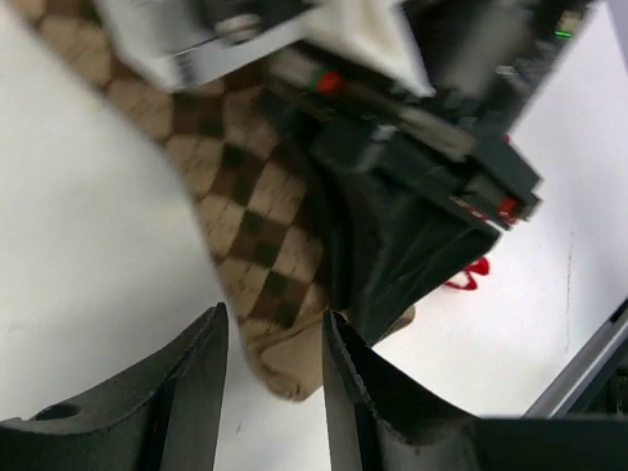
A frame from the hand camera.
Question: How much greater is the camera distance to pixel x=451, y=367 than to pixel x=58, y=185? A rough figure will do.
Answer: ~0.12 m

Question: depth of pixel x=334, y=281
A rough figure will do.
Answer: ~0.21 m

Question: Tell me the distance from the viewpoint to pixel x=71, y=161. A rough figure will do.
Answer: ~0.19 m

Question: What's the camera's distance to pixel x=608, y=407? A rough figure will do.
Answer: ~0.39 m

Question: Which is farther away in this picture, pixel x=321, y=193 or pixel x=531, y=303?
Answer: Pixel x=531, y=303

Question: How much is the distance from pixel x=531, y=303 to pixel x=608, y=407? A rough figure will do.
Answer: ~0.11 m

